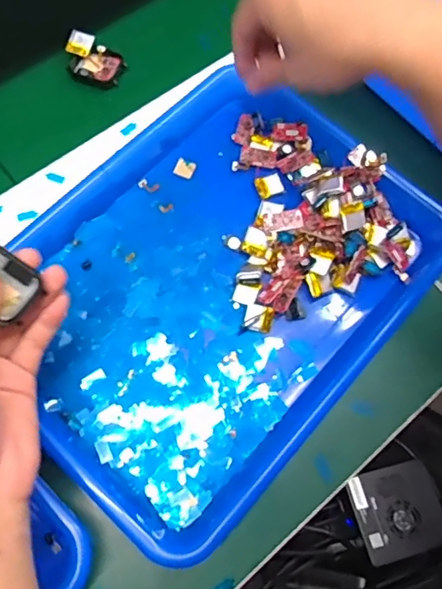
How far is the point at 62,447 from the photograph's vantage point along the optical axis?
1.076 ft

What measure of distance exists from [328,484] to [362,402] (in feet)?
0.214

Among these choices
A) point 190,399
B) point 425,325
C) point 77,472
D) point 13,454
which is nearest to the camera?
point 13,454

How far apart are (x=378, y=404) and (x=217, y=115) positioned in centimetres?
27.2

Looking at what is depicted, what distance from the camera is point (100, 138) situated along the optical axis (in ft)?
1.425

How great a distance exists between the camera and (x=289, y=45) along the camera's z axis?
0.305 m

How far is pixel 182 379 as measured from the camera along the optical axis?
1.196 ft

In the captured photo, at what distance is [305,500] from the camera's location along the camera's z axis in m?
0.354

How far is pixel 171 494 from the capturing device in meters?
0.335

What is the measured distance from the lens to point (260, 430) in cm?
35.6

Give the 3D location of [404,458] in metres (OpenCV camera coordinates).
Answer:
(0.168, 0.151, 0.461)

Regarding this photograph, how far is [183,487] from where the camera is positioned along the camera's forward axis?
1.104ft

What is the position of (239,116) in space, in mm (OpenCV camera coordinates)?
(16, -154, 438)

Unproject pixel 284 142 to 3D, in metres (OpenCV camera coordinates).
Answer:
(0.054, -0.129, 0.429)

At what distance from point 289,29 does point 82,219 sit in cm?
20.3

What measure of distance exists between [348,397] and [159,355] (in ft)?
0.476

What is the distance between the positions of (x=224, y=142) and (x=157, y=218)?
91 mm

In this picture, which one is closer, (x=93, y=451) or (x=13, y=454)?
(x=13, y=454)

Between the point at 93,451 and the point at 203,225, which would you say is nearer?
the point at 93,451

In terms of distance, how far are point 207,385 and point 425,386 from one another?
16.5 cm

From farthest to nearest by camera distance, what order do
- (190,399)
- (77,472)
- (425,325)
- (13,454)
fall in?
1. (425,325)
2. (190,399)
3. (77,472)
4. (13,454)

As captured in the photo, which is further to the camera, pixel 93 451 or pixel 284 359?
pixel 284 359

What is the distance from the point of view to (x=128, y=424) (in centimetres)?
35.0
